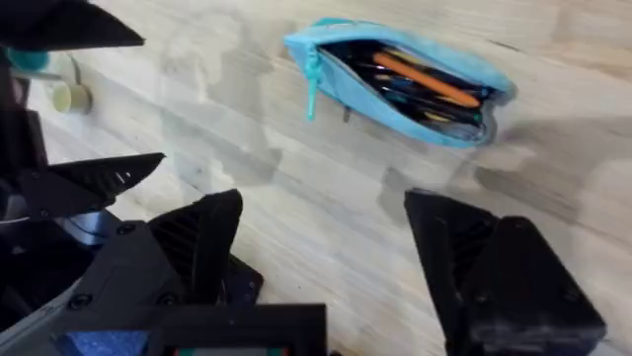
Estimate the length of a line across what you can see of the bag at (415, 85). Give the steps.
Real size ≈ 22.4 cm
Edges: (296, 62), (507, 103)
Size in the image = √((507 − 296)² + (103 − 62)²) = 215 px
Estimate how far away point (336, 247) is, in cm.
45.9
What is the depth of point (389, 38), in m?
0.309
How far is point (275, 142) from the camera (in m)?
0.486
